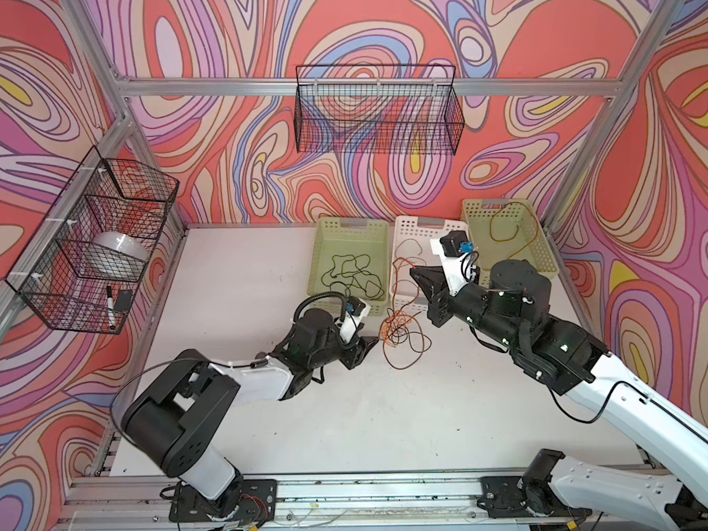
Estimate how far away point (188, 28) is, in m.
0.845
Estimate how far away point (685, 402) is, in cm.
76.4
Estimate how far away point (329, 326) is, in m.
0.714
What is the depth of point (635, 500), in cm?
51.2
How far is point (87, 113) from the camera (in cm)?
83.9
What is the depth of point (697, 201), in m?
0.743
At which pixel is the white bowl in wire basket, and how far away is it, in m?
(113, 251), 0.708 m
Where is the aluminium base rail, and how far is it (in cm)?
(90, 502), 74.8 cm
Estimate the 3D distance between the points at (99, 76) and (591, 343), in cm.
108.8
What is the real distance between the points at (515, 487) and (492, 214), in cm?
78.5
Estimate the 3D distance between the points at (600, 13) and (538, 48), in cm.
12.8
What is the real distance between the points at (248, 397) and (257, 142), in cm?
73.1
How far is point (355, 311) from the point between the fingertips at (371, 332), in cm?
13.8
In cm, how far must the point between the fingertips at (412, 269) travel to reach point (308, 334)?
21.8
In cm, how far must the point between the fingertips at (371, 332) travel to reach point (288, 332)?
22.6
